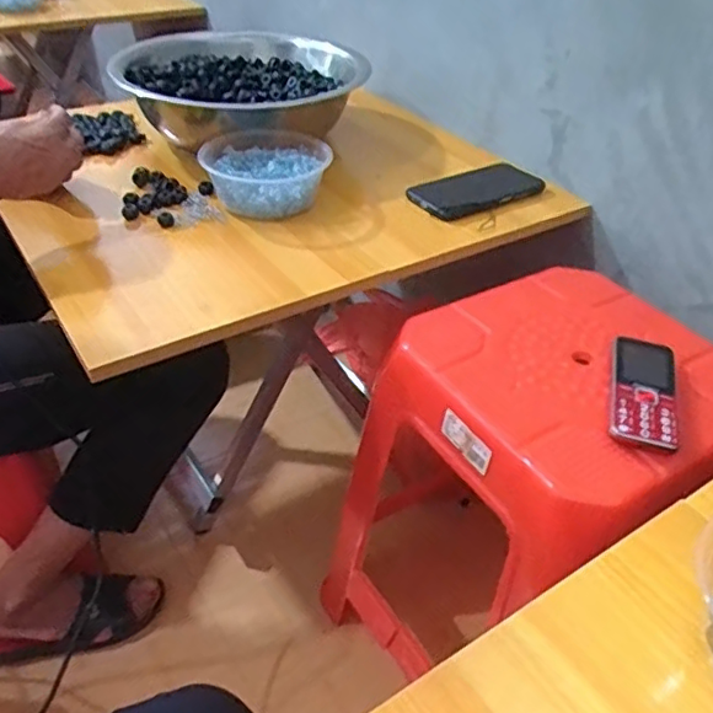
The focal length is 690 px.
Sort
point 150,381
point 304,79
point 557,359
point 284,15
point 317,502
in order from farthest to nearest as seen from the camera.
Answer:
point 284,15 → point 317,502 → point 304,79 → point 150,381 → point 557,359

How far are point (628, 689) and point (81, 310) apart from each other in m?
0.549

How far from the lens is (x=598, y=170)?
2.634ft

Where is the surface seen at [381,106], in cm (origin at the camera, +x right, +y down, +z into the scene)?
(3.5, -34.8, 95.5)

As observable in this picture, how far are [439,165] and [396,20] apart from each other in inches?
9.86

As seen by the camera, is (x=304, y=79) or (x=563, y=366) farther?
(x=304, y=79)

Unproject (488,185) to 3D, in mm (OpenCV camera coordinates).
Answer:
(159, -206, 825)

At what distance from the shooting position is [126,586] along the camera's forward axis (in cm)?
95.0

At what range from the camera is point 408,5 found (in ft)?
3.229

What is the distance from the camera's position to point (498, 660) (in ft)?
1.215

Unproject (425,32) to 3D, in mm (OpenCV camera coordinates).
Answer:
(99, -461, 977)

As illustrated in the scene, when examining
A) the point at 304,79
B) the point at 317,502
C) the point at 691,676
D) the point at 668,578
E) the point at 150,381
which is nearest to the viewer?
the point at 691,676

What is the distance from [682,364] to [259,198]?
45.7cm

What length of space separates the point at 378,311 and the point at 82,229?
41.6 centimetres

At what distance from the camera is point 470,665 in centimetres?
36.9

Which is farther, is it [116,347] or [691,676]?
[116,347]

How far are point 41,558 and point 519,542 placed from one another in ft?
1.915

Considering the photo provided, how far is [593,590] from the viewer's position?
1.333 ft

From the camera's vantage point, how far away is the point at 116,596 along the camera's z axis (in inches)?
36.85

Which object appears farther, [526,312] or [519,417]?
[526,312]

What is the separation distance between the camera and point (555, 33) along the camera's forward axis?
0.788m

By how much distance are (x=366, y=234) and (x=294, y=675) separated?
22.24 inches

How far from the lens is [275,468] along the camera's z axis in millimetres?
1176
